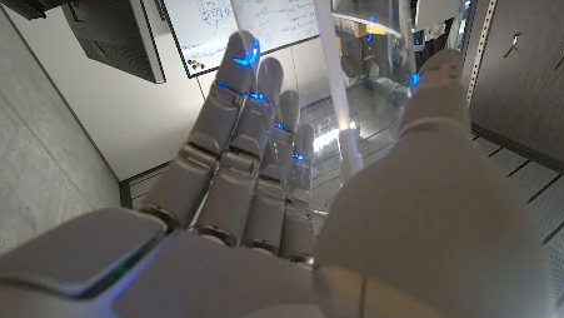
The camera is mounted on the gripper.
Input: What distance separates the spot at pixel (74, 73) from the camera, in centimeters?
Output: Around 207.6 cm.
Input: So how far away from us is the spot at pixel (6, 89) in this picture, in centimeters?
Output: The spot at pixel (6, 89) sits about 145.1 cm away.
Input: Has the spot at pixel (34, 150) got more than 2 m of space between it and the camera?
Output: No
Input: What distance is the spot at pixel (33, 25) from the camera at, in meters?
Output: I'd estimate 1.904 m.
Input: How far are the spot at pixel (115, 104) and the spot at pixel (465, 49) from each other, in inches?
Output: approx 103.9 in
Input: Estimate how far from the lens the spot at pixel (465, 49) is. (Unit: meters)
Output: 1.985 m from the camera.
